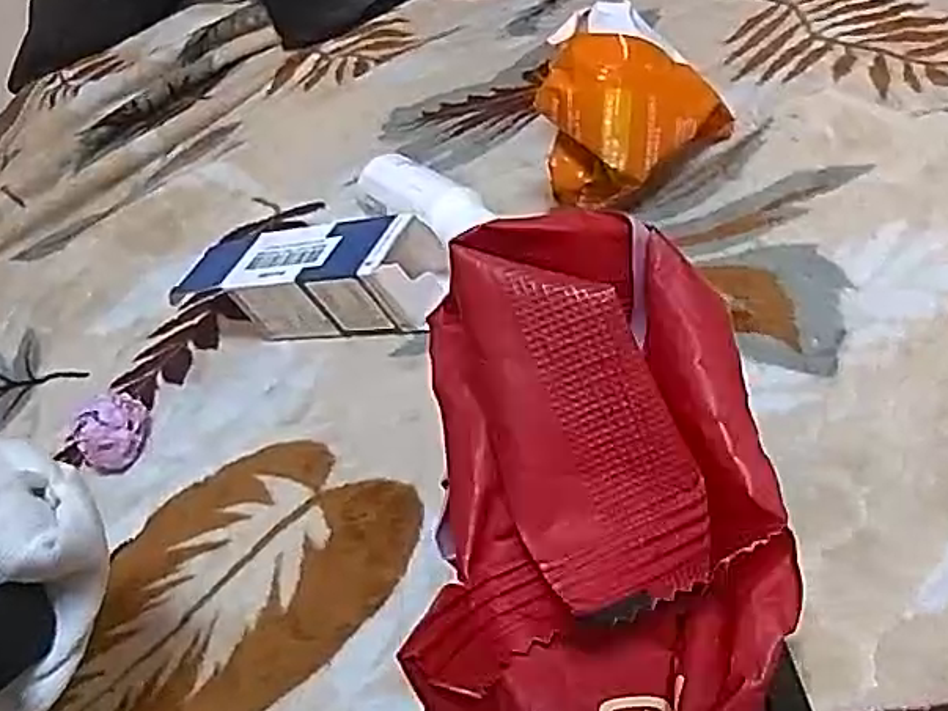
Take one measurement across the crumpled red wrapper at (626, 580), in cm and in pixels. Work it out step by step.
Real size ~ 4.1 cm
Edge pixels: (450, 565), (801, 596)
Size in pixels = sqrt((801 - 450)**2 + (596 - 565)**2) = 352 px
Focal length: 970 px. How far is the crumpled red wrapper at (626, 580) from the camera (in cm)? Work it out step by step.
Distance from the camera = focal length * real size / size in pixels = 970 * 4.1 / 352 = 11.3 cm
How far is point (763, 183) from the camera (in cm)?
33.7
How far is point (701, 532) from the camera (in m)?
0.111
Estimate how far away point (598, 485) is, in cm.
11.2
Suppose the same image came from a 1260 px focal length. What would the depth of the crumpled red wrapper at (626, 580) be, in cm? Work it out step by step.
Distance from the camera = focal length * real size / size in pixels = 1260 * 4.1 / 352 = 14.7 cm
